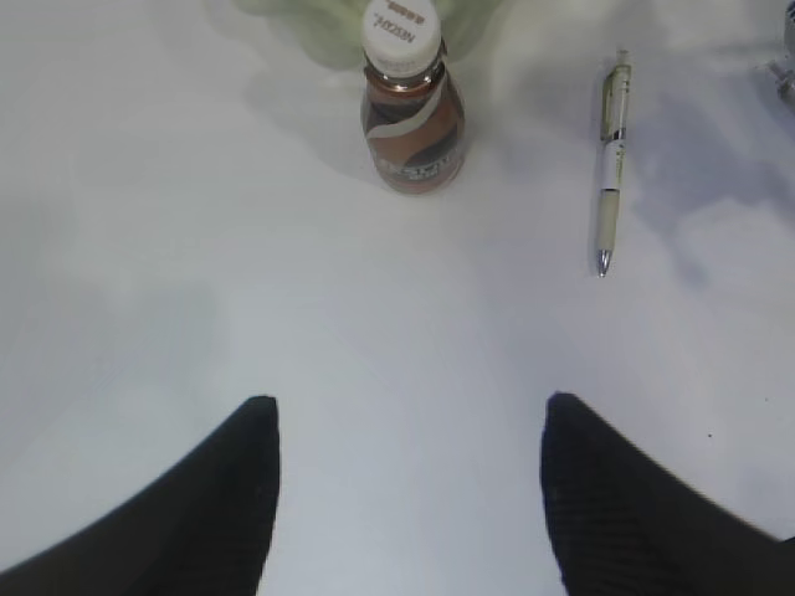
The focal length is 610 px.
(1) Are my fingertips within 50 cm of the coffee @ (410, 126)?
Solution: yes
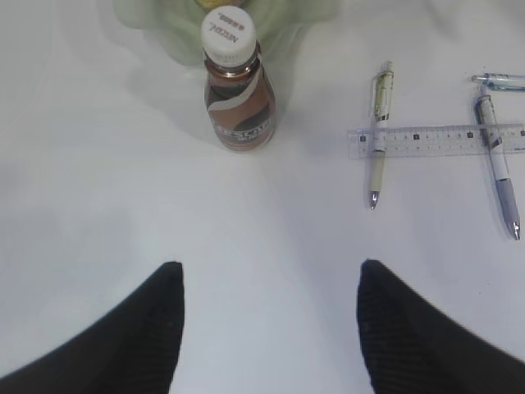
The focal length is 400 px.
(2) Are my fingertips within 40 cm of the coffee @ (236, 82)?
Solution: yes
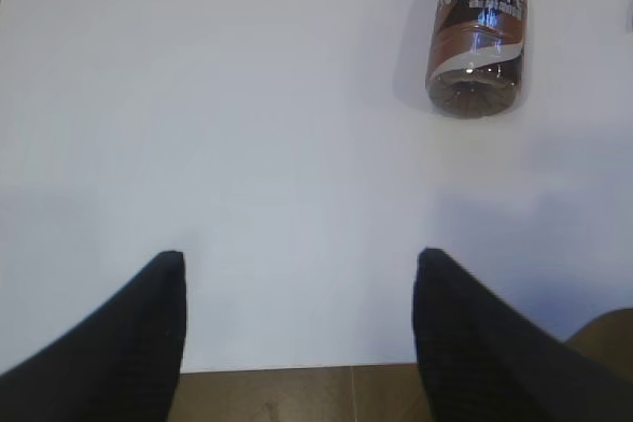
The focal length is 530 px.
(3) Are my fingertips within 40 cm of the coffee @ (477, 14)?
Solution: yes
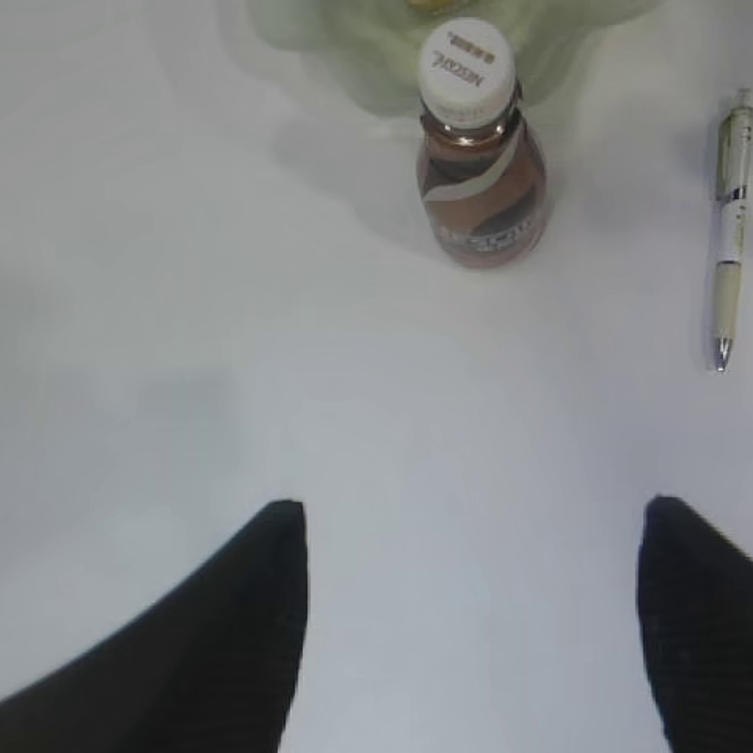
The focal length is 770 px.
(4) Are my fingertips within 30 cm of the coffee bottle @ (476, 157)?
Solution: yes
